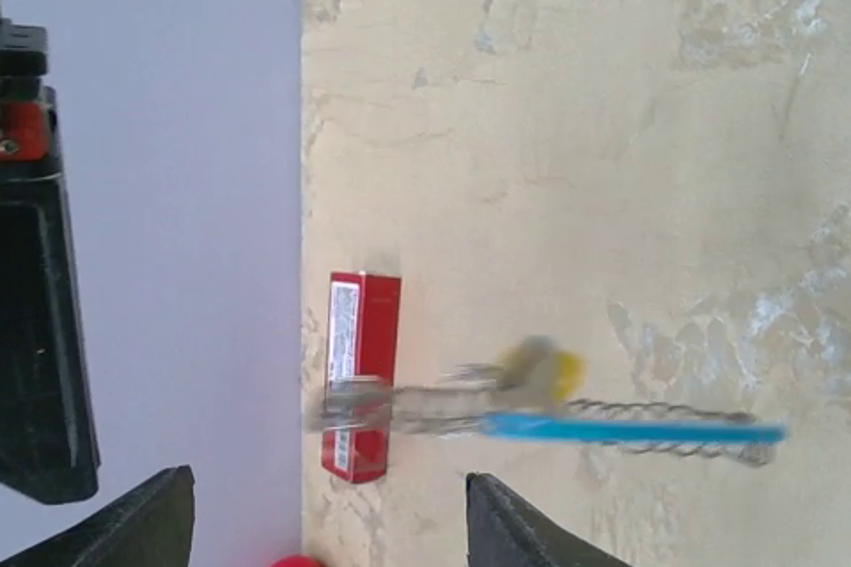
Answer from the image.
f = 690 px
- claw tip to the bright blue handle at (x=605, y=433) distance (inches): 14.3
